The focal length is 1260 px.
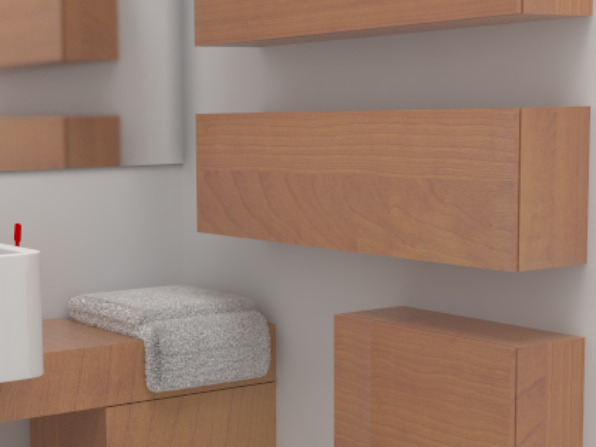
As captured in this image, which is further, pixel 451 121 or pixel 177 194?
pixel 177 194

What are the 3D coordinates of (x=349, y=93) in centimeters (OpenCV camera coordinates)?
(10, -25, 247)

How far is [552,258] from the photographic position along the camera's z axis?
200 centimetres

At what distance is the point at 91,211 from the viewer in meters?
2.81

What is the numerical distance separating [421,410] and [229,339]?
582mm

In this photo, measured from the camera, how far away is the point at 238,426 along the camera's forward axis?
105 inches

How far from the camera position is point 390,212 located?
84.7 inches

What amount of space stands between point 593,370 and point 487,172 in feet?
1.18

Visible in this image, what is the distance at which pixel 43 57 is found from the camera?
271cm

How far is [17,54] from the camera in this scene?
2.67 m

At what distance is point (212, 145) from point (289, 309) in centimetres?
38

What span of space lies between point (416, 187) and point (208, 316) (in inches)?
26.2

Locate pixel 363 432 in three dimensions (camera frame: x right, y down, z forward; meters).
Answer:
(0.11, 0.37, 2.24)

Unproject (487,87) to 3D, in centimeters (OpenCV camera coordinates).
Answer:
(31, -23, 219)

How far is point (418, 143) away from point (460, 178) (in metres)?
0.11

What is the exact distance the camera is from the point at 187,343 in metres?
2.52

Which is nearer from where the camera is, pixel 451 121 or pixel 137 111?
pixel 451 121

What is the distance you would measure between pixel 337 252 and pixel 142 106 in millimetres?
640

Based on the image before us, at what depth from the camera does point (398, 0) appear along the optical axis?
2108mm

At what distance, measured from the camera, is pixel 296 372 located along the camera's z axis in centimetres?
265
